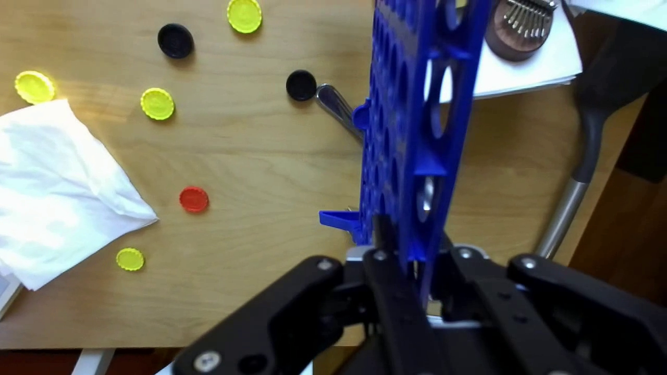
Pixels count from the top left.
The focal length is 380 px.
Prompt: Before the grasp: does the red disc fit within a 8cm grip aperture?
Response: yes

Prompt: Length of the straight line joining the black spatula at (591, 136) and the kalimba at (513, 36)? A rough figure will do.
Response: 18cm

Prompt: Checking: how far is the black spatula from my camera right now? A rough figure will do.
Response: 43cm

